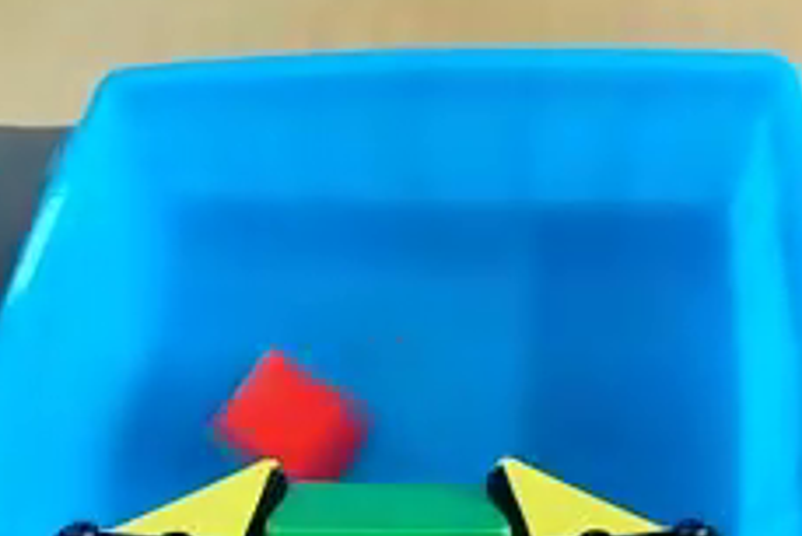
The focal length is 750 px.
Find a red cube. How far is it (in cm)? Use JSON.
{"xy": [285, 415], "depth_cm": 20.4}
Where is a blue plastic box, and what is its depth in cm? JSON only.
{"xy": [558, 257], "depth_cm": 24.9}
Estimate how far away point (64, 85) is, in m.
1.47
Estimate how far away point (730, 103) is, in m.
0.20
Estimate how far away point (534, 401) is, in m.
0.22
